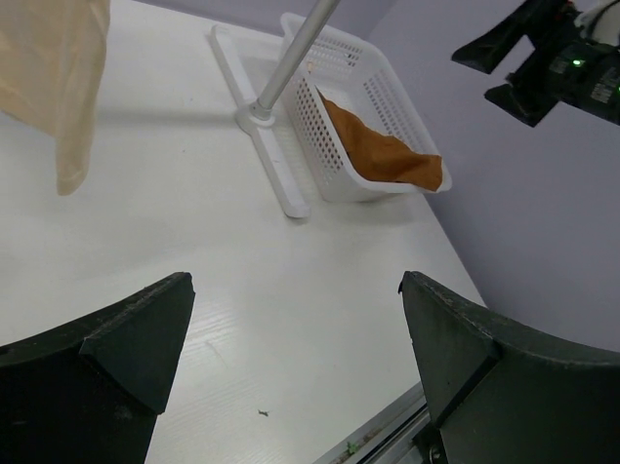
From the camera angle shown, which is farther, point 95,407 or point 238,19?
point 238,19

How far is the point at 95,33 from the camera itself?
0.638 ft

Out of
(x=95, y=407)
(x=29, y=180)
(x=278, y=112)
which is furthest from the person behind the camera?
(x=278, y=112)

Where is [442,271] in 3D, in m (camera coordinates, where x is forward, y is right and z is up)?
(0.716, 0.250, -0.075)

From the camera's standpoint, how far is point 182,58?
1.946 feet

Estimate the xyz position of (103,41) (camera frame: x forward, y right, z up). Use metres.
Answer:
(0.200, -0.108, 0.100)

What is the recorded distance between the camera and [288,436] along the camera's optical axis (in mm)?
406

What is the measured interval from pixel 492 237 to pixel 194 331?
62.2cm

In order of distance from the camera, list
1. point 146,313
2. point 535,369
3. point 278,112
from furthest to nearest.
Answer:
point 278,112, point 146,313, point 535,369

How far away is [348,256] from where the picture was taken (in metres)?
0.590

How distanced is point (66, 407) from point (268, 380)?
0.374m

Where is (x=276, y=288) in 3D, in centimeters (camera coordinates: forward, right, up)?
(48.9, -4.2, -7.2)

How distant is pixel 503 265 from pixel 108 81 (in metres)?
0.753

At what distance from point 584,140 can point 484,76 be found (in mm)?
218

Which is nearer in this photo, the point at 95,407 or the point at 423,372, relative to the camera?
the point at 95,407

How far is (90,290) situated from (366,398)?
346mm

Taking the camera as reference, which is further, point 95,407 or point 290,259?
point 290,259

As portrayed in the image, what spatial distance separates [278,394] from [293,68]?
41.9cm

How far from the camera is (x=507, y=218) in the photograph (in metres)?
0.746

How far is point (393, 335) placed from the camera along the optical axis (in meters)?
0.565

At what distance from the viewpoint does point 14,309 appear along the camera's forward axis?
1.067 ft

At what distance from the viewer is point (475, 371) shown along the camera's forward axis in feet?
0.278

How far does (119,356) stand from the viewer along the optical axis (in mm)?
94
